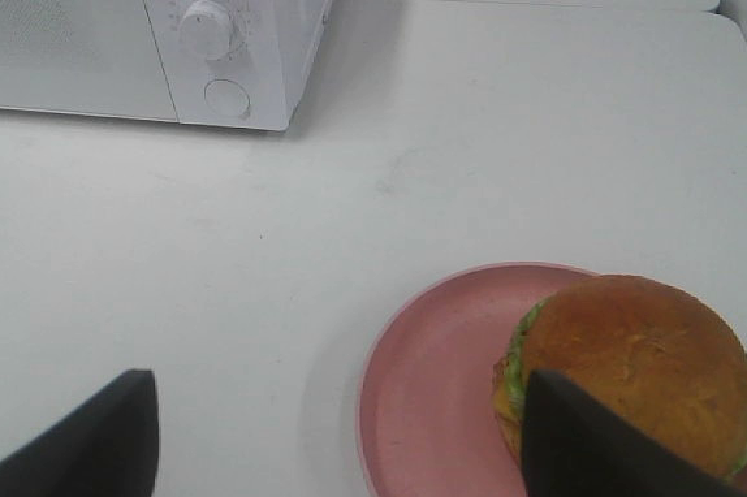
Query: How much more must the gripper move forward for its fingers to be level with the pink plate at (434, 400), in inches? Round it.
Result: Something like 9 inches.
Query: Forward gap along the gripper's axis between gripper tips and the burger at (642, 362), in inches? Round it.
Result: Roughly 6 inches.
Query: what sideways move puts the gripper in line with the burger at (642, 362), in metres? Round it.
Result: Probably 0.14 metres to the right.
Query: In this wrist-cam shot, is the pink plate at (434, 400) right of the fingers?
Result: yes
